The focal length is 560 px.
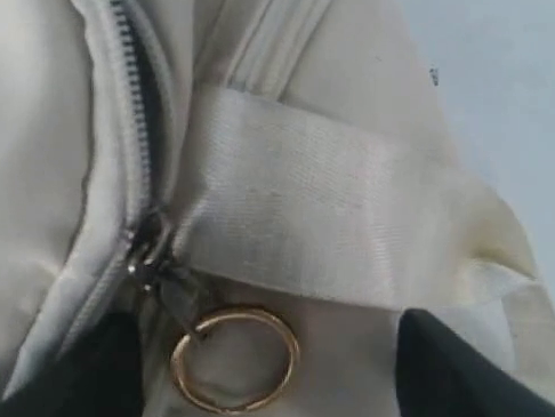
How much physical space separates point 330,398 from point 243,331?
2.7cm

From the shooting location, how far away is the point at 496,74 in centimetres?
21.9

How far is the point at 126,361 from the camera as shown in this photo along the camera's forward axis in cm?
10.4

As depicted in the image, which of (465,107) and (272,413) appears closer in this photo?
(272,413)

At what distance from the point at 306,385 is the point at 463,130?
131 millimetres

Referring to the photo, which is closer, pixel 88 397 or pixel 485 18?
pixel 88 397

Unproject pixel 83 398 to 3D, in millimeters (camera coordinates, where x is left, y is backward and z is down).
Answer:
(29, -85, 29)

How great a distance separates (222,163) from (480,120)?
0.145m

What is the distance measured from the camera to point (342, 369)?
0.421ft

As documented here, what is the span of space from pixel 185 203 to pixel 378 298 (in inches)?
1.81

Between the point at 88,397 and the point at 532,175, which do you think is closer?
the point at 88,397

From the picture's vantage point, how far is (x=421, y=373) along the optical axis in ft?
0.341

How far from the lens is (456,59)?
0.218 meters

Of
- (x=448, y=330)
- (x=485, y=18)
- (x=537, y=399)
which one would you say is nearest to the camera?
(x=537, y=399)

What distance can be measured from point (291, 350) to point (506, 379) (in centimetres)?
4.5

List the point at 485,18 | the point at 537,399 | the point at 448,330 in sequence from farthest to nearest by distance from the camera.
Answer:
1. the point at 485,18
2. the point at 448,330
3. the point at 537,399

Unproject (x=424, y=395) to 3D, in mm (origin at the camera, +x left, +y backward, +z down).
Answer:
(-26, -103, 34)

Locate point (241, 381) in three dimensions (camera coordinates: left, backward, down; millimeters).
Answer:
(8, -121, 37)

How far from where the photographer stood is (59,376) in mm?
87

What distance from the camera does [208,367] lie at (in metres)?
0.119

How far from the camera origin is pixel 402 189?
0.122 meters

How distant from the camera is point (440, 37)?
0.215 meters
